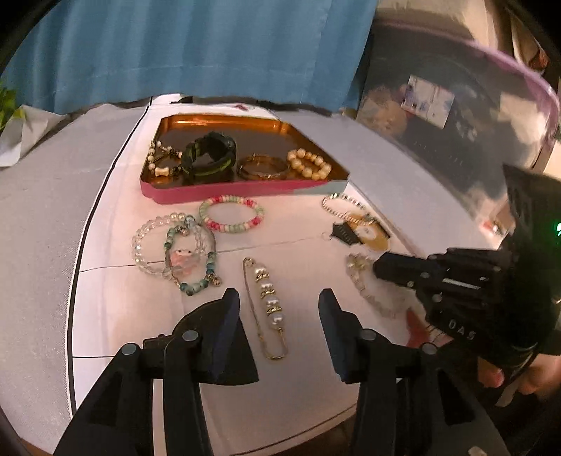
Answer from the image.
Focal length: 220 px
Has the pink tin tray located at [245, 191] got more than 10 cm of space between it and the camera? Return a boolean.
true
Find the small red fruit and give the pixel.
I can't see the small red fruit here.
